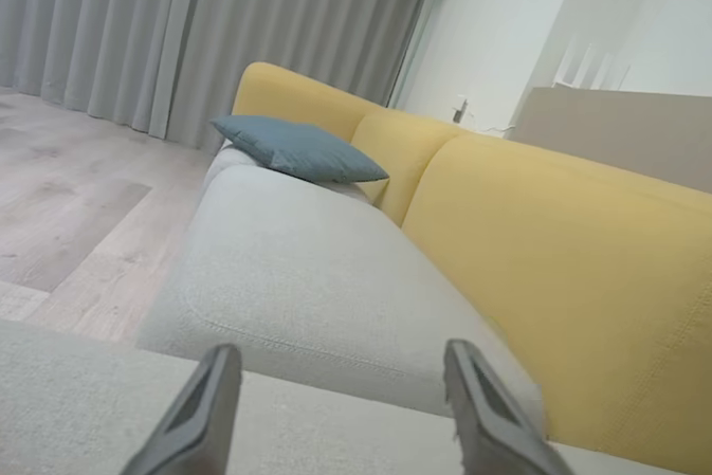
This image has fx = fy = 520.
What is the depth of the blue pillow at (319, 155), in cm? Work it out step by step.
Actual size ≈ 63.3 cm
Opposite edges: (213, 120), (385, 178)
Size in pixels = sqrt((385 - 213)^2 + (178 - 120)^2) = 182 px
Distance = focal length * actual size / size in pixels = 520 * 63.3 / 182 = 180.9 cm
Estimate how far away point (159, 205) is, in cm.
208.1
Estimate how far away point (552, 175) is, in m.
0.997
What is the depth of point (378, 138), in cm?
223.9
